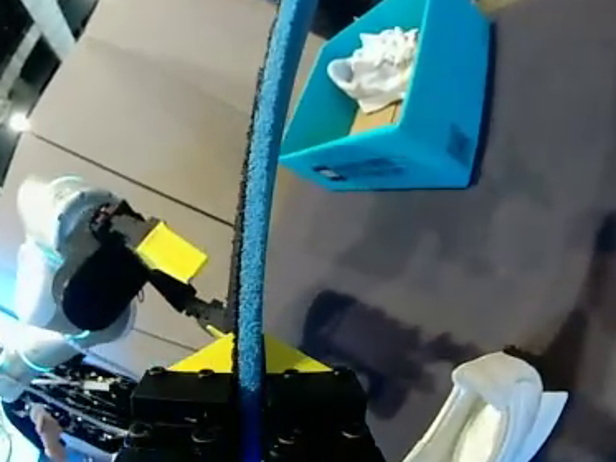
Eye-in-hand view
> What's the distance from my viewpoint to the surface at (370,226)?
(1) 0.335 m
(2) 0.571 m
2
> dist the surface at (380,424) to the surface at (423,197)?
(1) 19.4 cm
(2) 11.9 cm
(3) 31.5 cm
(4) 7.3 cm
3
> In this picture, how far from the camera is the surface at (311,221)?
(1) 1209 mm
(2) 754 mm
2
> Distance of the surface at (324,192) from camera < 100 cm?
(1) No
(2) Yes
2
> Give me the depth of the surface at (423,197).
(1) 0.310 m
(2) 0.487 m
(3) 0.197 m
2
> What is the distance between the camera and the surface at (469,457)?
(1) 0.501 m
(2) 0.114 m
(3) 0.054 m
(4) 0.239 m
4
